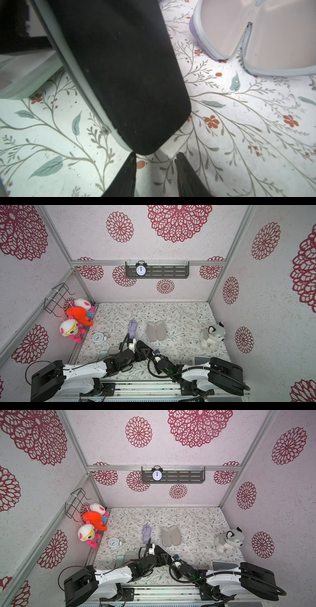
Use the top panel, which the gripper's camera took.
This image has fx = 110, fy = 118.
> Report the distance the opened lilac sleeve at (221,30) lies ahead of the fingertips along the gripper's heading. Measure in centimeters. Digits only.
14
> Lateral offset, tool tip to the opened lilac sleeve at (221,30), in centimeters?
right: 10
